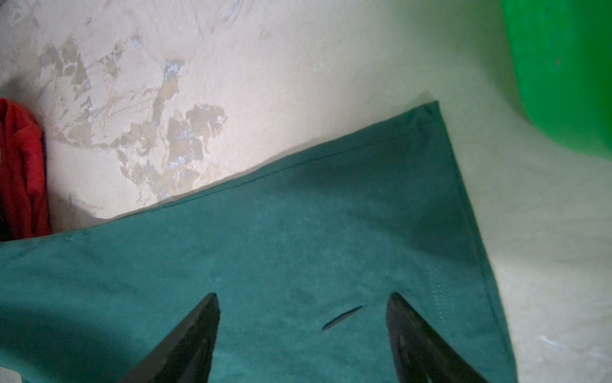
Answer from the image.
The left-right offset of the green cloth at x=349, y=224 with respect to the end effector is 3 centimeters to the right.
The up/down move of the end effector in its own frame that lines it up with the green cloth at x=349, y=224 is 1 centimeter up.
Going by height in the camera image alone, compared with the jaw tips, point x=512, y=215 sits higher.
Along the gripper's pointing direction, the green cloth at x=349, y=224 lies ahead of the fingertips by 5 centimeters.
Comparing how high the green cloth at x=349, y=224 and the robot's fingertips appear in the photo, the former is higher.
